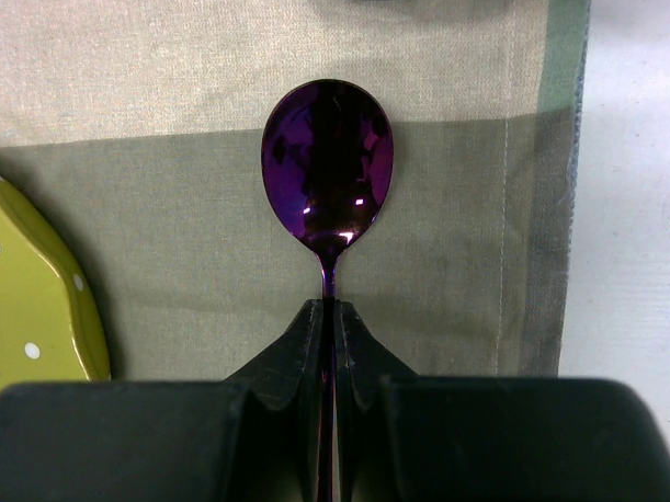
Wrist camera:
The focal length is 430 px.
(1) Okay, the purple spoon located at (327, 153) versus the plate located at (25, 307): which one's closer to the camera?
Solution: purple spoon
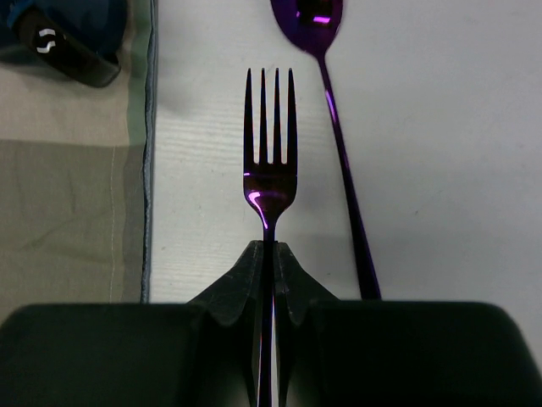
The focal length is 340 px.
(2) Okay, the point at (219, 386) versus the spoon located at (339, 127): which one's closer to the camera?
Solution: point at (219, 386)
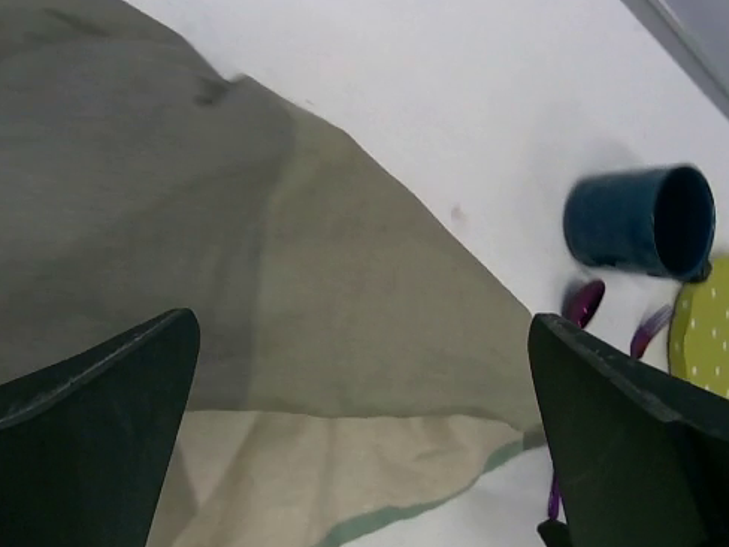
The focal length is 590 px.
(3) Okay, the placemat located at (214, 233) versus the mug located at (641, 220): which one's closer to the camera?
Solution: placemat
